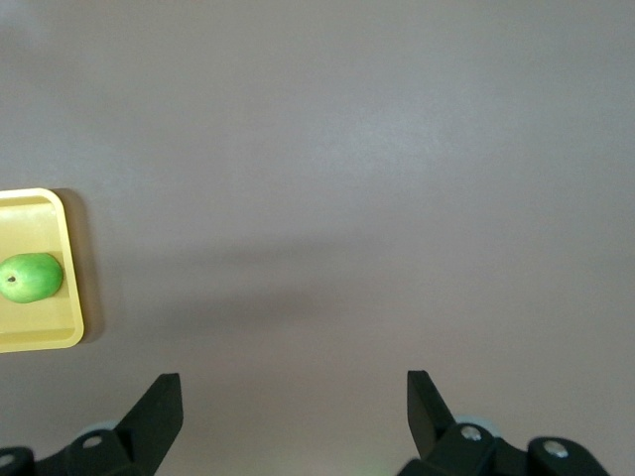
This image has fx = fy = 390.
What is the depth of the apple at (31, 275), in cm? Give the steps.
Actual size ≈ 7.5 cm
Opposite edges: (31, 253), (31, 301)
Size in pixels = 301 - 253 = 48 px
Distance = focal length * actual size / size in pixels = 390 * 7.5 / 48 = 60.9 cm
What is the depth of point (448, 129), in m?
0.585
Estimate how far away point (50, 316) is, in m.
0.651
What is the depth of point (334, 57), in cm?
57.6
